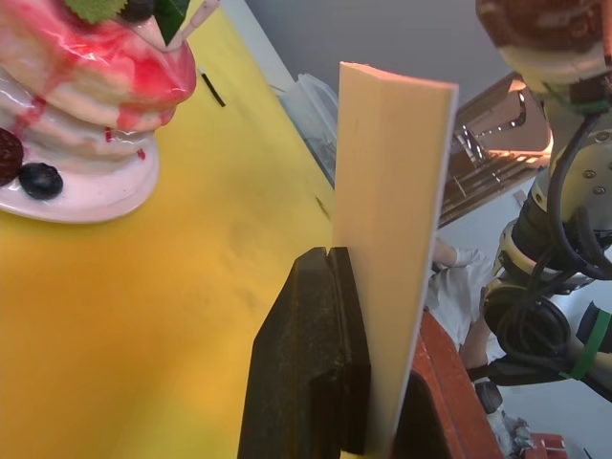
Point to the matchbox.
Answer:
(392, 240)

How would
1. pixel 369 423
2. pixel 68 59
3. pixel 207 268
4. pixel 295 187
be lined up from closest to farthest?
pixel 369 423, pixel 68 59, pixel 207 268, pixel 295 187

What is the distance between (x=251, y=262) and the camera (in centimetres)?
23.6

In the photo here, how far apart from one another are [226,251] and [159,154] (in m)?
0.065

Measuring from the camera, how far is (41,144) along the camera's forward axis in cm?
13.6

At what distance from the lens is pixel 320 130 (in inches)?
19.62

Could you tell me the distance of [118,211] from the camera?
0.164 m

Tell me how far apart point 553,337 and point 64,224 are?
1.112 feet

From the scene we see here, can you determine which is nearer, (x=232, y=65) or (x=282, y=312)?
(x=282, y=312)

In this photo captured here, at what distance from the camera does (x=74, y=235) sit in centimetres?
14.8

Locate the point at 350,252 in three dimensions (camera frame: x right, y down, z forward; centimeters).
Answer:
(0.9, 0.4, 7.5)

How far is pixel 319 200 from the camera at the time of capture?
409 millimetres

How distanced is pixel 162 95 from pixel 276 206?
0.173m

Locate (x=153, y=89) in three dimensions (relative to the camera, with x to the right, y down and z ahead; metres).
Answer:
(-0.057, -0.053, 0.140)

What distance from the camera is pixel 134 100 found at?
137mm

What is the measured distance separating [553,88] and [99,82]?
0.696 feet

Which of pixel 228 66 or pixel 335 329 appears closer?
pixel 335 329

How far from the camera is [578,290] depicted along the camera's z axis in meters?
0.290
